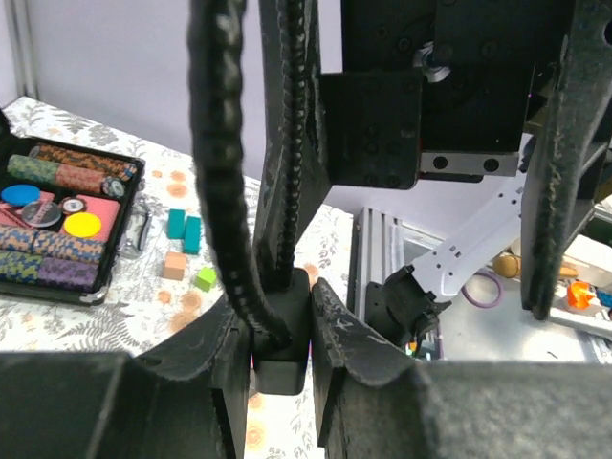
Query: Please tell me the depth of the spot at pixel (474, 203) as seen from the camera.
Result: 86.6 cm
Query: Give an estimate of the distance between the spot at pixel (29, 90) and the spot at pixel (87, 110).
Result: 11.1 cm
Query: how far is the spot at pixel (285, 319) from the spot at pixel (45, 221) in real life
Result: 59.6 cm
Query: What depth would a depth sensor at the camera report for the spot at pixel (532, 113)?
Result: 16.5 cm
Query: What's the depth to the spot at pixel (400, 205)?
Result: 89.4 cm
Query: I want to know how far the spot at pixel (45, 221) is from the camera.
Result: 58.1 cm
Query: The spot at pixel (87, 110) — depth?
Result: 82.8 cm
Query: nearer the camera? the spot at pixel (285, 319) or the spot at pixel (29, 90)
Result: the spot at pixel (285, 319)
